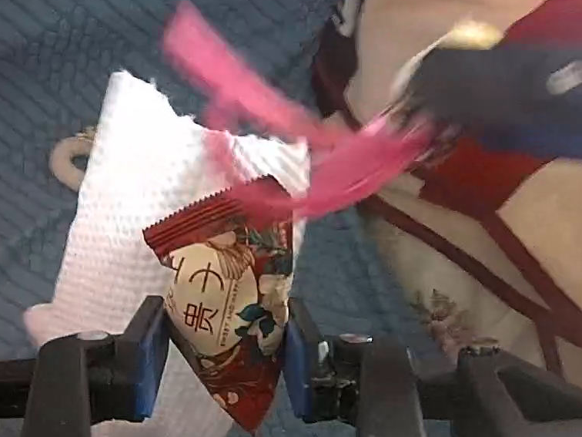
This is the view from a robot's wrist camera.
the dark red snack packet near (227, 299) aperture needed (inches):
1.1
viewer distance to the dark red snack packet near (227, 299) (inches):
5.4
the dark red snack packet near (227, 299) len (inches):
2.2
